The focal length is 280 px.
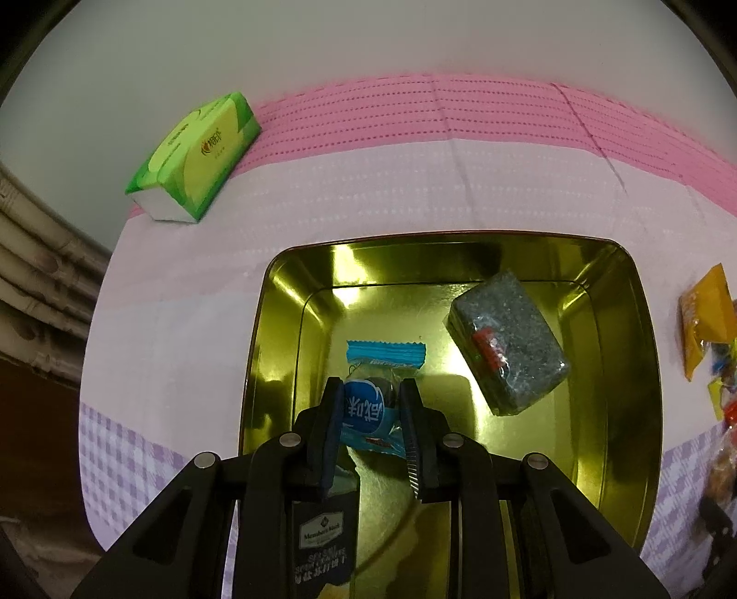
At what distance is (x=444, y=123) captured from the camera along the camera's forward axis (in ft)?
0.671

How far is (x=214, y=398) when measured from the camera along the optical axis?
15.8 centimetres

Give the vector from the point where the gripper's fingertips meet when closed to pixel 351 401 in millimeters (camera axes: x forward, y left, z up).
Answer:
(-8, 8, -5)

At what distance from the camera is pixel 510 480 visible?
65mm

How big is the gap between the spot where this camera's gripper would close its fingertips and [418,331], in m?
0.040

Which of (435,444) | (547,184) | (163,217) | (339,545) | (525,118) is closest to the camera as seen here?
(435,444)

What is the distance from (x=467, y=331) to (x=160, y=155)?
11.84 inches

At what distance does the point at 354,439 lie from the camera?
4.83 inches

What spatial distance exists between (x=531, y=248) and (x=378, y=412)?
0.101 m

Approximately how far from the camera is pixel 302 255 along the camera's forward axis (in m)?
0.126

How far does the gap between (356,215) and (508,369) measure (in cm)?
13.6

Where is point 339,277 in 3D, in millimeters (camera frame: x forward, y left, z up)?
(151, 16, 18)

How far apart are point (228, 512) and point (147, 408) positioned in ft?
0.573

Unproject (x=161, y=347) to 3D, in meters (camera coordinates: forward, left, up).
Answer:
(0.182, 0.167, -0.029)

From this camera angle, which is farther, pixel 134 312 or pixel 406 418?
pixel 134 312

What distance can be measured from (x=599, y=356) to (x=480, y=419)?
81mm

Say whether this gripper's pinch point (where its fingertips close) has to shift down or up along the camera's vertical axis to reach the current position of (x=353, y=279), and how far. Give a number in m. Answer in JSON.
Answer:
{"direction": "up", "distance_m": 0.052}

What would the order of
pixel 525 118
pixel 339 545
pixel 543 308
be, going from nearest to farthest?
1. pixel 339 545
2. pixel 543 308
3. pixel 525 118

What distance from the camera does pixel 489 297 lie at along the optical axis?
0.120m

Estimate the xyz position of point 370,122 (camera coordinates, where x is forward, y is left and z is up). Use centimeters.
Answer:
(22.3, 0.0, 17.8)

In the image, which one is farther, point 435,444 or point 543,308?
point 543,308

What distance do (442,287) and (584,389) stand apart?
10.2 cm

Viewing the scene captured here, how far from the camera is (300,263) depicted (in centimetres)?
13.1

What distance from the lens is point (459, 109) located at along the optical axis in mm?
209

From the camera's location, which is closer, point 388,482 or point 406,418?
point 406,418

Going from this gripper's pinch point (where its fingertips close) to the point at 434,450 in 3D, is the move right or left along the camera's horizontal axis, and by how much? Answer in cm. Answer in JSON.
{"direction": "right", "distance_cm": 2.0}

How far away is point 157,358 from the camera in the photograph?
180 millimetres
